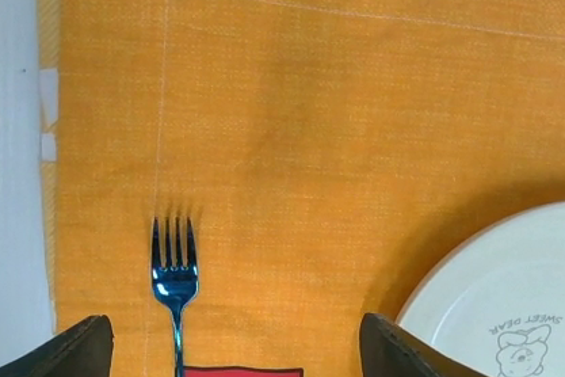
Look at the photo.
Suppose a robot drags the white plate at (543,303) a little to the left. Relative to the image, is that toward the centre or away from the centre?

Toward the centre.

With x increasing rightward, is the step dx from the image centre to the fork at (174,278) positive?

No.

